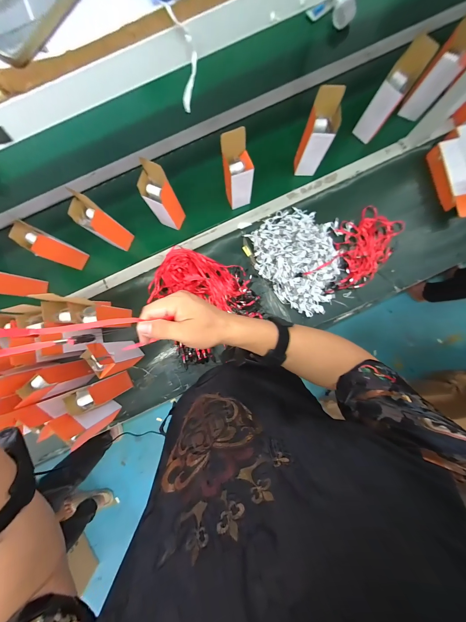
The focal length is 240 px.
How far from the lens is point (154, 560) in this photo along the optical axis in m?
0.220

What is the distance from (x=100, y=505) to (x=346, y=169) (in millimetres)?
2043

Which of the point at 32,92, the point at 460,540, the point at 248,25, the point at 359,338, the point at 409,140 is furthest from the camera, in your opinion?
the point at 359,338

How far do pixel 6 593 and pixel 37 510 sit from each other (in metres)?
0.066

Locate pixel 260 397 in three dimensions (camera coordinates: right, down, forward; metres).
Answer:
(0.043, 0.135, 0.369)

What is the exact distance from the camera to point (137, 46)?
25.8 centimetres

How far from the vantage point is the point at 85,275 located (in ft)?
2.947

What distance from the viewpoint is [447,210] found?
0.742 meters

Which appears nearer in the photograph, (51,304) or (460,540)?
(460,540)

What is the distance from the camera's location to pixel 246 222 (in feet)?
2.560

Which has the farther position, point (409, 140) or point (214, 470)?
point (409, 140)

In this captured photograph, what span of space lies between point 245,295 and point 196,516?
1.922 ft

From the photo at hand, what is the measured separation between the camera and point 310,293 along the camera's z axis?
2.400 feet

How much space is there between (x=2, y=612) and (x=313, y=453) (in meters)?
0.355

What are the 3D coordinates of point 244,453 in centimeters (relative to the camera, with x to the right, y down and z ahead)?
(1.3, 16.3, 27.0)

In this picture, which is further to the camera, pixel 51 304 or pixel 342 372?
pixel 51 304

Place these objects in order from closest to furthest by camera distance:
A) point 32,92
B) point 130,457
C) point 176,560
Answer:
1. point 176,560
2. point 32,92
3. point 130,457

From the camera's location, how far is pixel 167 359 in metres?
0.757

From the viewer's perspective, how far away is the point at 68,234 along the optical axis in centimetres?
80.2

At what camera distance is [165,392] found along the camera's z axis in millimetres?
747

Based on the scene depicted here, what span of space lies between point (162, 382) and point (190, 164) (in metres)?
0.730

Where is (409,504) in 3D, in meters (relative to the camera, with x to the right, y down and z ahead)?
(0.135, 0.148, 0.180)

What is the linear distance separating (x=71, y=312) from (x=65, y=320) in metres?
0.051
